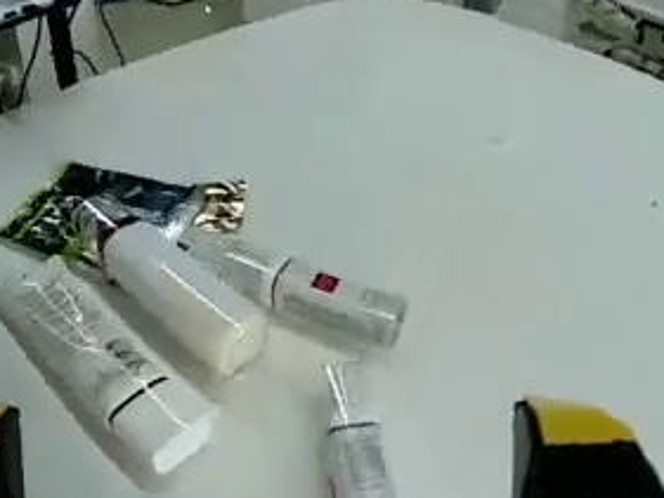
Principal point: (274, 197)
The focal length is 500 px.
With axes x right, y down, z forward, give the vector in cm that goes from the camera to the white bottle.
(-4.8, 6.2, 28.2)
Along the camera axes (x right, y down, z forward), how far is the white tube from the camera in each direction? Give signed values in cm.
(-8.9, 9.7, 24.5)
